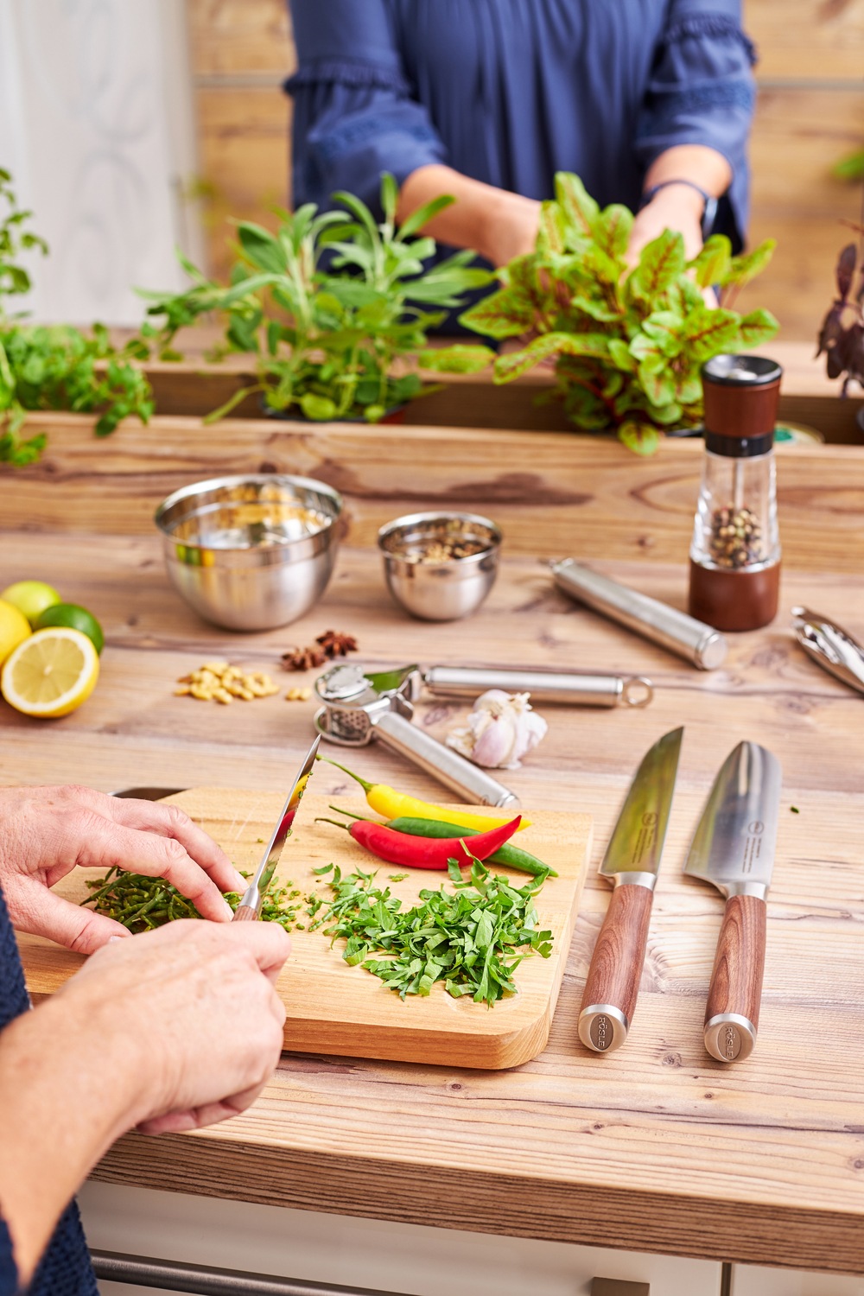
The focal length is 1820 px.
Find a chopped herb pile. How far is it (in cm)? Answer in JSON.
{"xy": [435, 930], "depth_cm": 91.1}
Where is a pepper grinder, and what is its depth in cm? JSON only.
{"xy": [736, 495], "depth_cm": 120.9}
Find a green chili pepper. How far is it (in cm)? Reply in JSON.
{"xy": [454, 832], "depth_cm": 98.1}
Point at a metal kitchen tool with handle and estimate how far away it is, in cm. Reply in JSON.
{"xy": [628, 897], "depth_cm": 93.8}
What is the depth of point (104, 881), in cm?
95.8
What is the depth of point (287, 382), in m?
1.430
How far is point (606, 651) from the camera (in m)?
1.241
